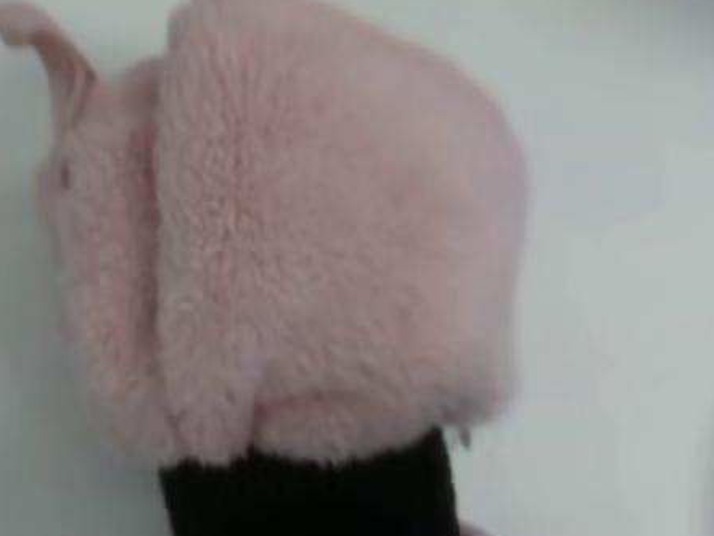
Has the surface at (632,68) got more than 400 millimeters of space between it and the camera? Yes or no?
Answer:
no
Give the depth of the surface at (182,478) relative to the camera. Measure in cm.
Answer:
15.7 centimeters
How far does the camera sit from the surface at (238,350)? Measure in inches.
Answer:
5.8 inches
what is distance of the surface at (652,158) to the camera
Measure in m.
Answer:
0.237 meters
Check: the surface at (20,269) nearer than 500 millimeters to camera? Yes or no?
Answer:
yes
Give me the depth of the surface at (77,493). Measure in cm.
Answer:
21.6 centimeters
